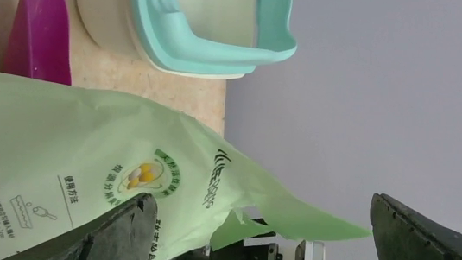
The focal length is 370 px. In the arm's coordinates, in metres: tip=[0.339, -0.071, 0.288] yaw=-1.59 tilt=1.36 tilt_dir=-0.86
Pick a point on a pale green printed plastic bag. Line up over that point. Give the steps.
Pale green printed plastic bag: pixel (23, 153)
Where the gripper would land: (37, 182)
Offset right in the image ≈ -0.002 m
Offset up in the image ≈ 0.014 m
Image right, in the arm's axes = (cos(yaw), sin(yaw)) = (cos(-1.59), sin(-1.59)) = (-0.019, -1.000)
Image up, in the arm's axes = (-sin(yaw), cos(yaw)) = (1.000, -0.019)
Move = offset right × image right + offset up × image up = -0.002 × (-0.019, -1.000) + 0.014 × (1.000, -0.019) = (0.014, 0.002) m
Target = tip + move = (0.339, -0.071) + (0.014, 0.002) = (0.353, -0.069) m
Distance to move = √(0.014² + 0.002²) = 0.014 m
Already lined up (within 0.02 m)? 0.014 < 0.02, so yes
